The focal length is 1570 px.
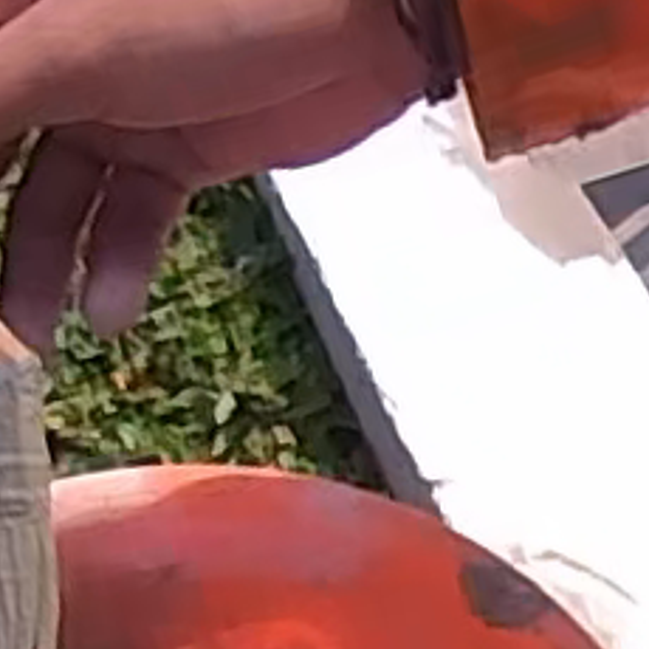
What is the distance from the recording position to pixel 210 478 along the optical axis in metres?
0.451

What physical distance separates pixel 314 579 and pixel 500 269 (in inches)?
9.87

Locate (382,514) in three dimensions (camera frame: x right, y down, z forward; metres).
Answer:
(0.016, 0.054, 0.444)

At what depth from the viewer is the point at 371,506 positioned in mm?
446

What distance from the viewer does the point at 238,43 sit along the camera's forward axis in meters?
0.328

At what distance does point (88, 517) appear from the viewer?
17.62 inches

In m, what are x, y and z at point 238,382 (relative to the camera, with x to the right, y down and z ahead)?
(-0.038, 0.026, 0.692)

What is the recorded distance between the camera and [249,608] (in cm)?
47.1

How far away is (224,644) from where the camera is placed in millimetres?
482

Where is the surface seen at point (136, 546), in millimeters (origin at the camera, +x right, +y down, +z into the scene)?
(-55, 65, 456)

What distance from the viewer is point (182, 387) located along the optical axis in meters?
0.695

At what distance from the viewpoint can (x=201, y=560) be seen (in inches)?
18.10

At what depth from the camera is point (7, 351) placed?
337 millimetres
